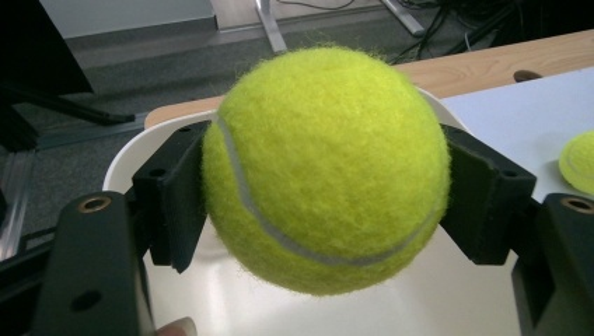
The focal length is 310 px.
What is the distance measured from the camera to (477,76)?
457 millimetres

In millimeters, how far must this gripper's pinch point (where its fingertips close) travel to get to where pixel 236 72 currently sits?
1435

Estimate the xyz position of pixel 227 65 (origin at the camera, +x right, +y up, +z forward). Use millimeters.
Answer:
(-333, 496, 1462)

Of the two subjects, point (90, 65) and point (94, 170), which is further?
point (90, 65)

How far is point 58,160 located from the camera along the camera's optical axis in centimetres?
114.4

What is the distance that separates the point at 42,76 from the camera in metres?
1.10

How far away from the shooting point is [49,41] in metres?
1.01

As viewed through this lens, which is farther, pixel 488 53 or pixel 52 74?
pixel 52 74

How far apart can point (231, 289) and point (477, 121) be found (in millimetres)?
341

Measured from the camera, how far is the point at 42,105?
42.88 inches

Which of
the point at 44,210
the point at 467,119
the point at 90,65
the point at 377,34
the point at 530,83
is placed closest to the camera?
the point at 467,119

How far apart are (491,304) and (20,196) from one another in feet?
4.53

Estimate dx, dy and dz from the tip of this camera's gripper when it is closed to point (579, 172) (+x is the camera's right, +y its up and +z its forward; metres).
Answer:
(0.270, -0.009, 0.186)

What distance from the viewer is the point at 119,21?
1.49m

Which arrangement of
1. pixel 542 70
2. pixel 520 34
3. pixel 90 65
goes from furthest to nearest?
pixel 90 65, pixel 520 34, pixel 542 70

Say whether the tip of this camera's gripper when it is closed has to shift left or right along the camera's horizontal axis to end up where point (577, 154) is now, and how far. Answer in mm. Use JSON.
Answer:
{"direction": "right", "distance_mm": 270}

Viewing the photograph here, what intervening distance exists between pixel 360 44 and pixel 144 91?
109.3 centimetres

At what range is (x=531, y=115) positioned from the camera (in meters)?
0.38

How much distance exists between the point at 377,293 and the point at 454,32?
186.4 centimetres

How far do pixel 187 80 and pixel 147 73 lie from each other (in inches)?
7.73

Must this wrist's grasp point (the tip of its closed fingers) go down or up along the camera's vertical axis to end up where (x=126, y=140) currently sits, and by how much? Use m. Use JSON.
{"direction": "up", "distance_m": 0.105}

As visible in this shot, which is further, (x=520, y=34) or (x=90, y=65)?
(x=90, y=65)

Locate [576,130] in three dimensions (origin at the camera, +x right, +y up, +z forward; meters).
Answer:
(0.343, 0.046, 0.370)

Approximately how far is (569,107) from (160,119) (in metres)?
0.52

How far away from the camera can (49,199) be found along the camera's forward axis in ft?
3.46

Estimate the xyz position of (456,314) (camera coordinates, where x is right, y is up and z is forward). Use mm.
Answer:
(110, -101, 208)

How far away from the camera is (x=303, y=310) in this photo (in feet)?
0.78
